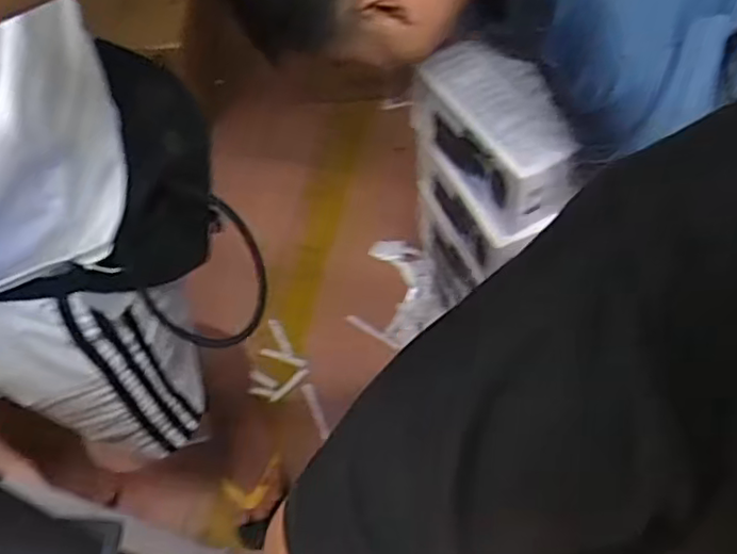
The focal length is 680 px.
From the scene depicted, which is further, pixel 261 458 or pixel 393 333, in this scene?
pixel 393 333

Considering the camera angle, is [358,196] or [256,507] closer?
[256,507]

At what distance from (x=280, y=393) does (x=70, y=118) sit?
957mm

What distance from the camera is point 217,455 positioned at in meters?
1.176

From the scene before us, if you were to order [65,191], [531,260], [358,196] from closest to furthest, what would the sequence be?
[531,260] < [65,191] < [358,196]

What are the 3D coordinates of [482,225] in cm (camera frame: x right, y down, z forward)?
(15.3, -6.9, 91.6)

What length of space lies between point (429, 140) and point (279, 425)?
1.881 ft

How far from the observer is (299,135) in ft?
5.445

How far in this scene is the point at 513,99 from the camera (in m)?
0.859

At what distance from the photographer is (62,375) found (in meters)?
0.504

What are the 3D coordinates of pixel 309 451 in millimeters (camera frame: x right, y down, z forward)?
(-106, 311, 1222)

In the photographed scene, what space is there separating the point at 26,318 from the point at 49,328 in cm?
1.7

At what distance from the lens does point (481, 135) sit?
825 millimetres

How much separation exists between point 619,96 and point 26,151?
516mm

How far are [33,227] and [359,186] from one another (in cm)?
126.7

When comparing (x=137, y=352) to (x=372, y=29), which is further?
(x=372, y=29)

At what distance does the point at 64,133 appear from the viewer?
0.405m

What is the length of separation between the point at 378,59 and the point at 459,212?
29.9 centimetres

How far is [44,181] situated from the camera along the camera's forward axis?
404 millimetres

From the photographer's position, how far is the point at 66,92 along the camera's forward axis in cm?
39.6

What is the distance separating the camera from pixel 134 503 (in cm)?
112.3

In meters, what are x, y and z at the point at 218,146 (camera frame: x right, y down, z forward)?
(-0.345, -0.301, 1.577)

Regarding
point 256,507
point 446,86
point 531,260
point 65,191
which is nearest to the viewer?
point 531,260
